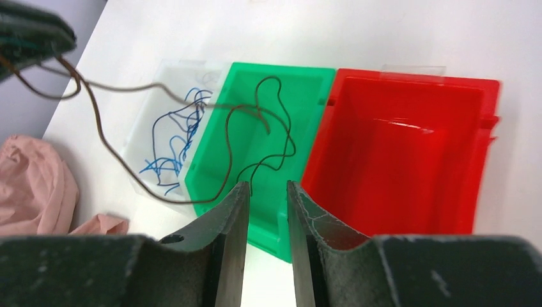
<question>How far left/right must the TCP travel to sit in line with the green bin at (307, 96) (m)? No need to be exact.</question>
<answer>Right 0.04 m</answer>
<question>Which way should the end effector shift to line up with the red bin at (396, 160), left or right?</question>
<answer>Right</answer>
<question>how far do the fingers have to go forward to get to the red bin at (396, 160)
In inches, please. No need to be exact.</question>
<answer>3 in</answer>
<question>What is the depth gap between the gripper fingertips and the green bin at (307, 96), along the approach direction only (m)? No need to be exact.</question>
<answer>0.16 m</answer>
